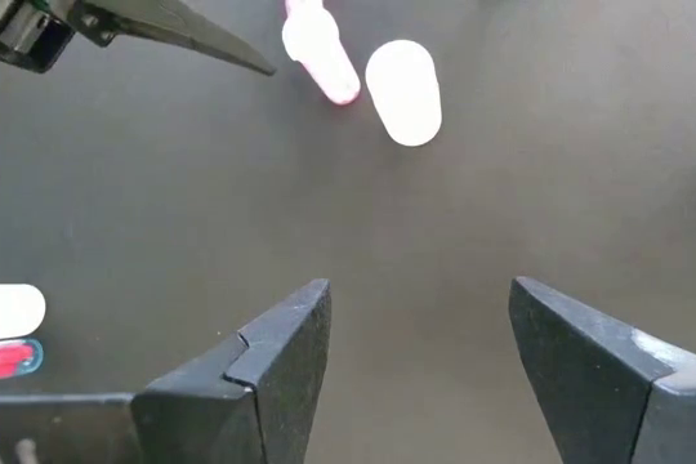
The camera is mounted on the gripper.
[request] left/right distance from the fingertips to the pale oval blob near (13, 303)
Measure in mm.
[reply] 245 millimeters to the left, more or less.
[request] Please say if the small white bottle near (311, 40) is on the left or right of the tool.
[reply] For the small white bottle near (311, 40), it's left.
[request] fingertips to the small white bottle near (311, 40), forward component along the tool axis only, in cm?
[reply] Still 12.2 centimeters.
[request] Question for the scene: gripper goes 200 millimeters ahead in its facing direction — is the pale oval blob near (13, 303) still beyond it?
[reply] No
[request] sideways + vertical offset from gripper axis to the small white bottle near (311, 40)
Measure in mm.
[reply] It's 49 millimeters to the left and 71 millimeters up.
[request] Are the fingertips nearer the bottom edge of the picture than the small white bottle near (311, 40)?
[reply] Yes.
